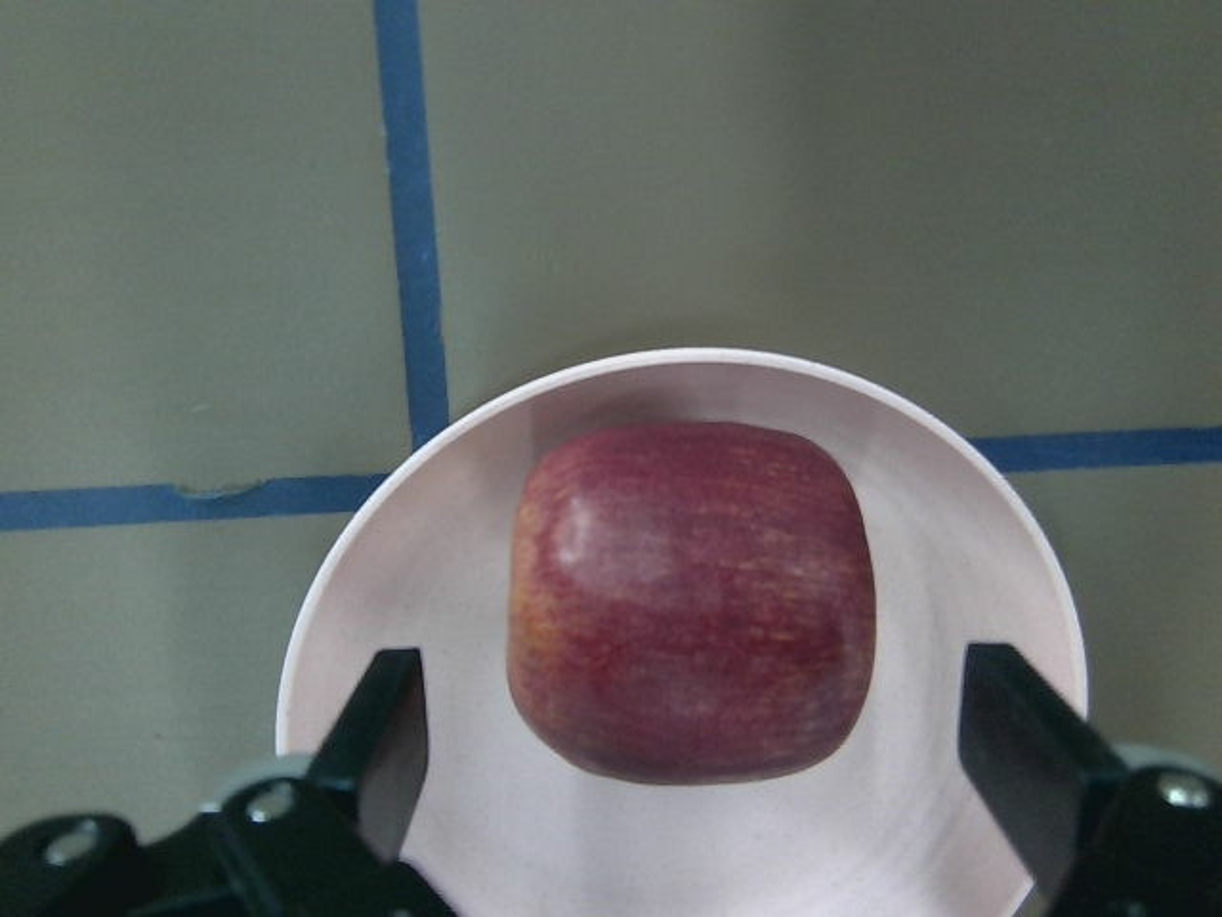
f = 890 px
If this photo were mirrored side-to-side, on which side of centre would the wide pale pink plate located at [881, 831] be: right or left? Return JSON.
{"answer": "left"}

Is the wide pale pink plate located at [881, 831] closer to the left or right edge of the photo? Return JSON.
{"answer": "right"}

